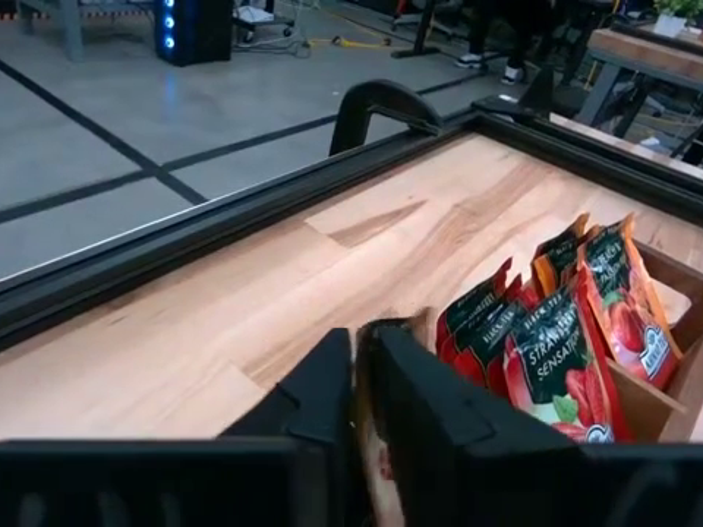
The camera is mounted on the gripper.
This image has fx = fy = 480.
If I'm looking through this camera, how far away is the surface at (696, 50)? Round it. Don't use digits.
Answer:
five feet
From where this photo was taken, how far away is the surface at (192, 135)? Round it. Don't use digits.
Answer:
seven feet
The surface at (59, 92) and the black frame rail located at (145, 251): which of them is farther from the lens?
Answer:
the surface at (59, 92)
Please estimate how far the surface at (255, 111) lies from the black frame rail located at (145, 251). Round it. Don't use digits.
Answer:
eight feet
Is it more than 6 feet from the camera to the surface at (308, 60)?
Answer:
yes
How much distance separates the camera from the surface at (255, 111)? Round it. Don't use digits.
Answer:
eight feet
Which one's further back, the surface at (34, 353) or the surface at (399, 335)?
Answer:
the surface at (34, 353)
need distance the surface at (399, 335) to the surface at (696, 50)
Round it. Don't use digits.
Answer:
six feet
